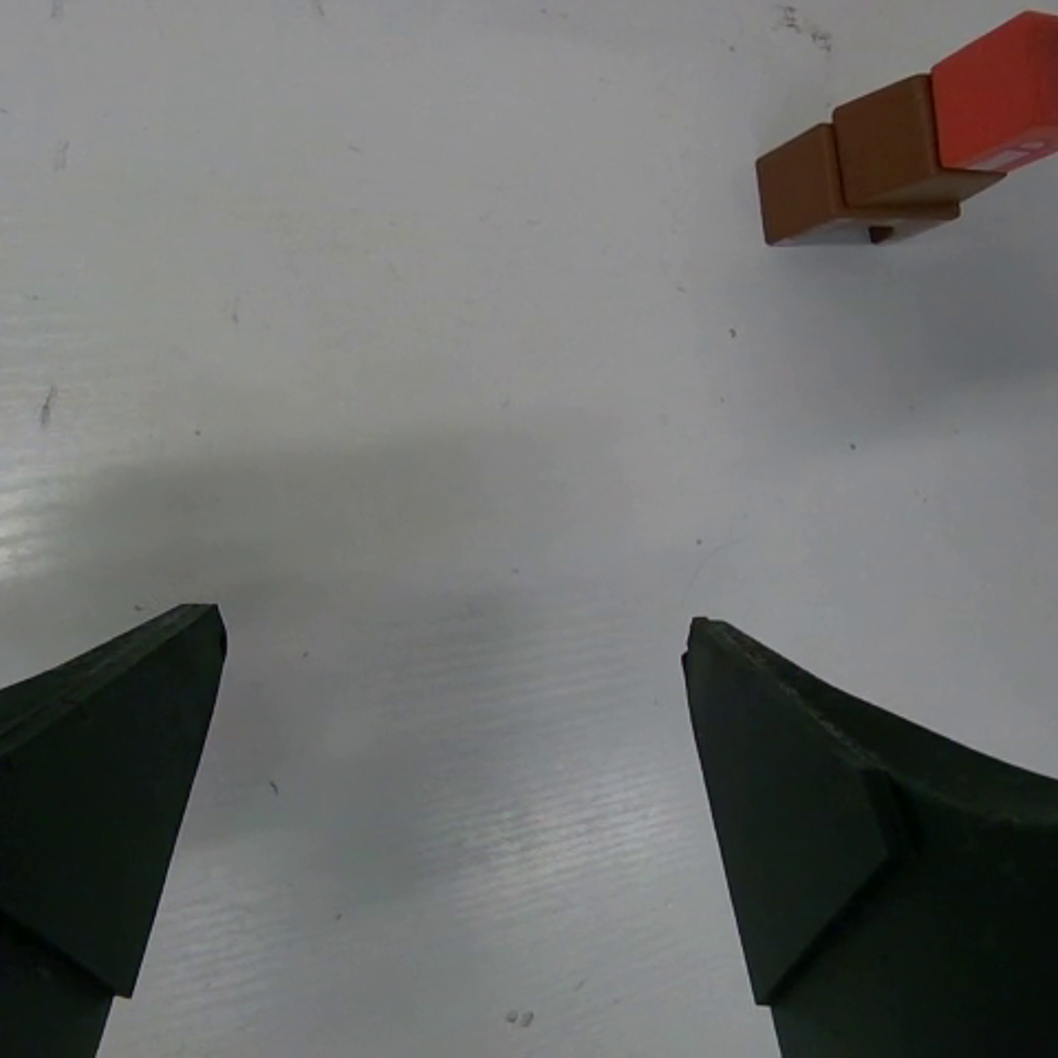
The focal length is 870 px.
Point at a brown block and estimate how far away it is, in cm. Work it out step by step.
Position in the image: (887, 131)
Endpoints: (884, 90), (931, 203)
Size in the image = √((931 - 884)² + (203 - 90)²) = 122 px
Real size ≈ 3.8 cm
Depth = focal length × real size / size in the image = 870 × 3.8 / 122 = 27.1 cm
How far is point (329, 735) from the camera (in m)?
0.23
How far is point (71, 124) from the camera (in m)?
0.21
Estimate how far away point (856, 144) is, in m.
0.26
